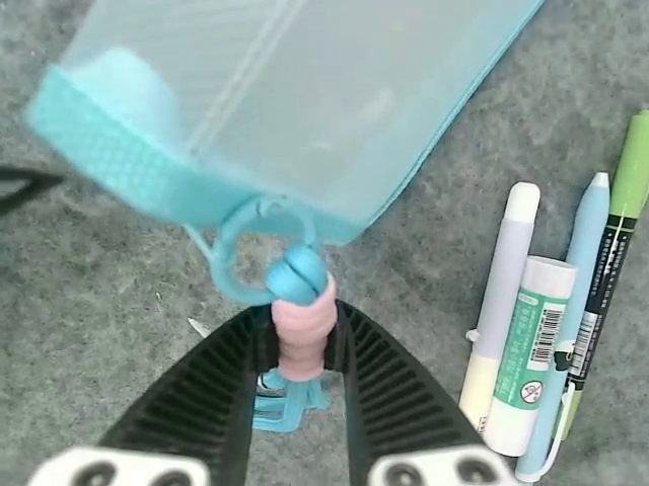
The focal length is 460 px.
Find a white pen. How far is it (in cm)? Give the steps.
Location: (503, 294)
Endpoints: (482, 302), (513, 309)
Apparent span = sqrt((513 - 482)^2 + (309 - 302)^2) = 32 px
True span ≈ 1.2 cm
Distance from the camera = focal length * true span / apparent span = 460 * 1.2 / 32 = 17.2 cm
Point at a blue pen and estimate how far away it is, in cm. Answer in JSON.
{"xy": [584, 274], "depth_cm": 18.5}
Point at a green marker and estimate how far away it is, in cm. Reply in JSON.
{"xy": [625, 203], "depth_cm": 18.3}
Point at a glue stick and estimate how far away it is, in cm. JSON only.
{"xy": [531, 343], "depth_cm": 18.0}
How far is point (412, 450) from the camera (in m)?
0.082
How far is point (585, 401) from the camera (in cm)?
20.5
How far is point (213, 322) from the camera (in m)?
0.186
